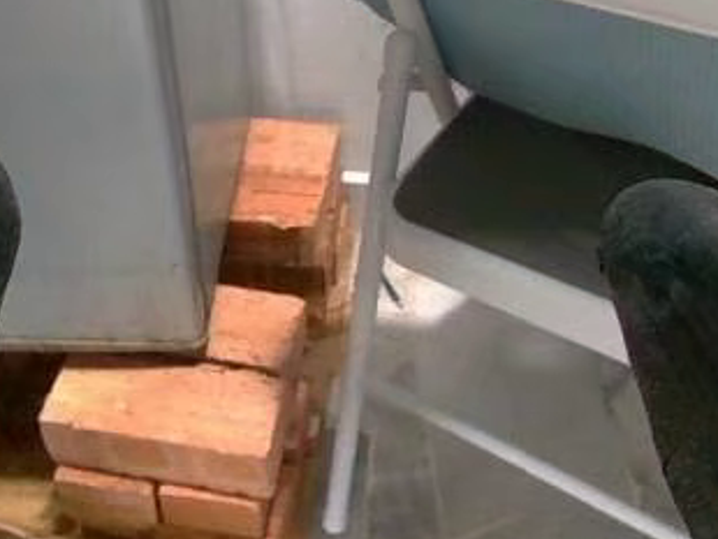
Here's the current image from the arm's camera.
| point (645, 301) distance from lens (inches) | 3.8 |
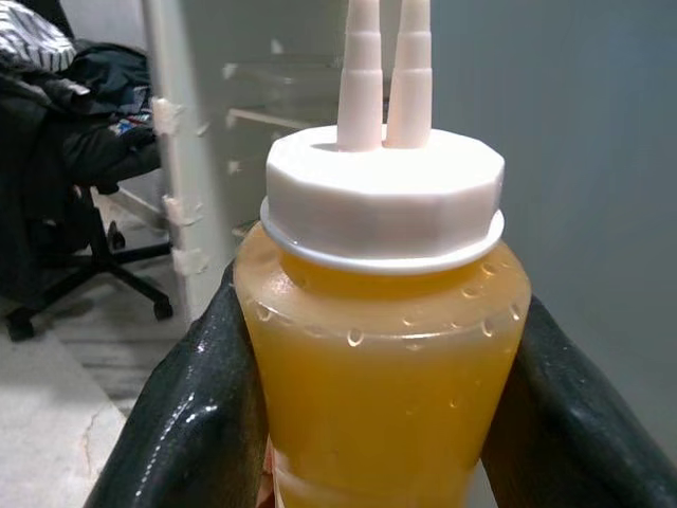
| point (60, 77) distance from lens (inches) | 36.4 |
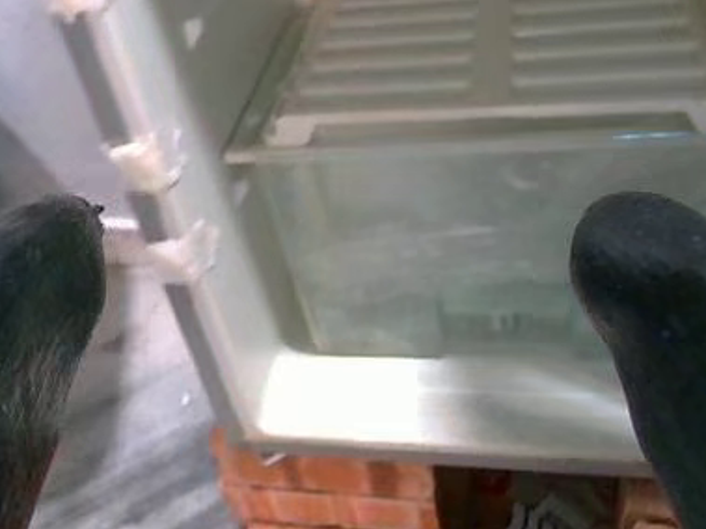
| point (407, 352) distance from lens (inches) | 27.2 |
